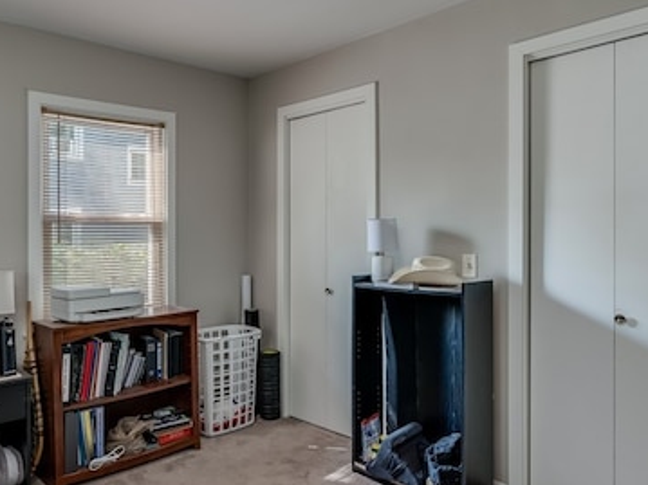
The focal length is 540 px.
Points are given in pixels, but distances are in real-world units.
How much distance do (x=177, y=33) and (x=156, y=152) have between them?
2.69 feet

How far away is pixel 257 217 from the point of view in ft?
13.2

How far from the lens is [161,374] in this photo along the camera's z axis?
3156 millimetres

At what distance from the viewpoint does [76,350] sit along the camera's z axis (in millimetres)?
2748

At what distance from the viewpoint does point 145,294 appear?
3501mm

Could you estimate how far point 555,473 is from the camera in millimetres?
2789

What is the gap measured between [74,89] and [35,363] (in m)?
1.61

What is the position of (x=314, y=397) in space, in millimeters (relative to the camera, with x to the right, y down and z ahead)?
(-88, 1051, 3762)

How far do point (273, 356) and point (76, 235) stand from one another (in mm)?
1583

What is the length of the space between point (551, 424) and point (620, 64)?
5.44 ft

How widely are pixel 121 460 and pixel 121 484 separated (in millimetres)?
165

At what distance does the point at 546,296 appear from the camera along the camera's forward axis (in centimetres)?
280

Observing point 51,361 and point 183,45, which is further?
point 183,45

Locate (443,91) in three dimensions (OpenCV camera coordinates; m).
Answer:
(0.61, -0.82, 3.03)

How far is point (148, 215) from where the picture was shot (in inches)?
137

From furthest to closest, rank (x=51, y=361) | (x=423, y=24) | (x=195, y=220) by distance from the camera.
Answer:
(x=195, y=220) → (x=423, y=24) → (x=51, y=361)

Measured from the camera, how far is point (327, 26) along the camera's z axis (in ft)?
10.2

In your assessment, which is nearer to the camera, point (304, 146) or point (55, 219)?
point (55, 219)

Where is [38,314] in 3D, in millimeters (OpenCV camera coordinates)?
(-1637, 417, 2898)

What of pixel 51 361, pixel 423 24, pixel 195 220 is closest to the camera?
pixel 51 361

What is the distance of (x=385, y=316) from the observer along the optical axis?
318cm

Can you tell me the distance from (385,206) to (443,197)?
0.38 metres

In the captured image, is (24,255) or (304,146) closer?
(24,255)
